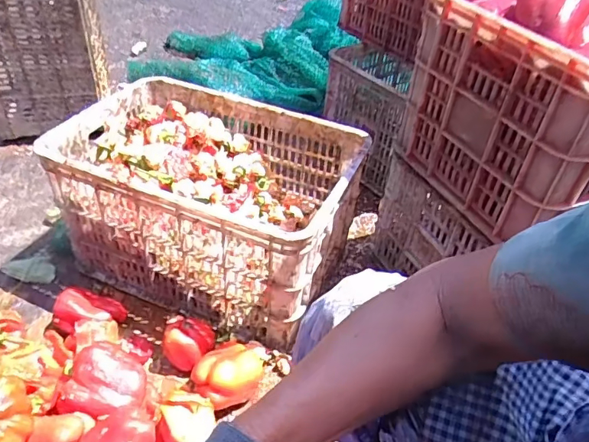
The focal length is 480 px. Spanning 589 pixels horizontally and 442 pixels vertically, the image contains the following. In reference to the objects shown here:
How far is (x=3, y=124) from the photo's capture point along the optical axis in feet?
4.288

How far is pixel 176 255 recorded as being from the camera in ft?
2.777

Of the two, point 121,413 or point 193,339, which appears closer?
point 121,413

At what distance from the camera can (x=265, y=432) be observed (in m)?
0.284

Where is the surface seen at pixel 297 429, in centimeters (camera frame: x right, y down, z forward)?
(0.2, 12.6, 29.2)

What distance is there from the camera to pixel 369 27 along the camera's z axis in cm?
131.7

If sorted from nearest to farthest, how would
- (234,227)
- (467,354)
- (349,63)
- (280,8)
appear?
(467,354), (234,227), (349,63), (280,8)

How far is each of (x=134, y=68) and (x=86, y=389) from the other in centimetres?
125.2

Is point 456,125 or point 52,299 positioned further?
point 52,299

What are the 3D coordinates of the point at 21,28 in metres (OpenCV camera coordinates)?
(-0.689, -0.485, 1.213)

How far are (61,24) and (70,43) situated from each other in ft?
0.168

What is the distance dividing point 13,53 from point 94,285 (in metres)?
0.688

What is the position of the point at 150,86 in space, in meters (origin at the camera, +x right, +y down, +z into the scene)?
(-0.316, -0.294, 1.053)

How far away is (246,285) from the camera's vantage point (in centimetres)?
81.7

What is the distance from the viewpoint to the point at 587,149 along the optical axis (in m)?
0.592

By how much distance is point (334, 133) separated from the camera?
0.960 metres

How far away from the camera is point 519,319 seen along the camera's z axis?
11.18 inches

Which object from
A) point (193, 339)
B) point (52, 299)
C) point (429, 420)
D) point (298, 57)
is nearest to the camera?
point (429, 420)

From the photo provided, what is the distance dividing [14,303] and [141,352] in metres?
0.280

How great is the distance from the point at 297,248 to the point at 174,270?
0.279 meters

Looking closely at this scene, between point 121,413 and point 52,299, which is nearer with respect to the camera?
point 121,413

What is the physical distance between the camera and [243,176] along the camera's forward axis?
3.304 ft

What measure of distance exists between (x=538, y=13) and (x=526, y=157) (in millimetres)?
186
